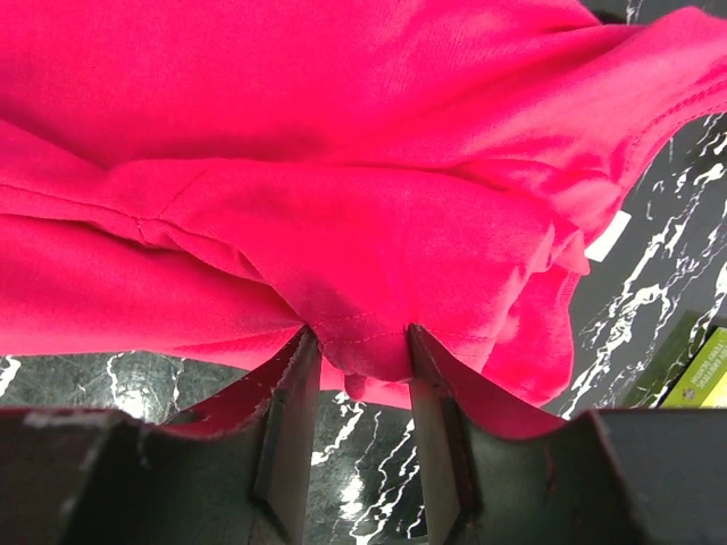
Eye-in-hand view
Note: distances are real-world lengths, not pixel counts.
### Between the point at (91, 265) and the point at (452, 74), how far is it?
5 inches.

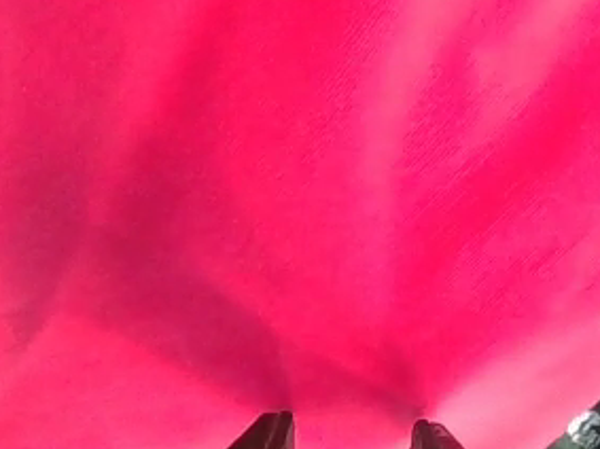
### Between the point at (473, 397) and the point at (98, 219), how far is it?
3 inches.

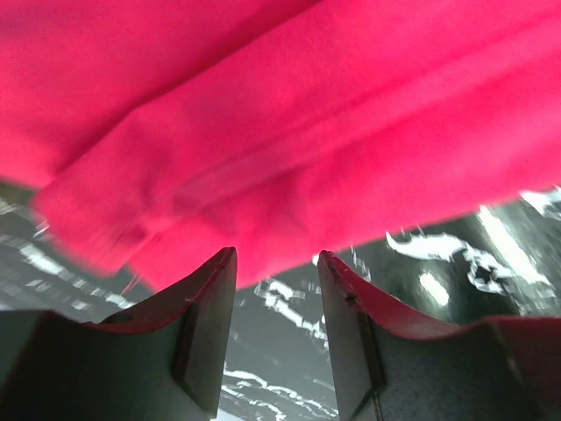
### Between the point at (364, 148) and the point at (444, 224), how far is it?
2 inches.

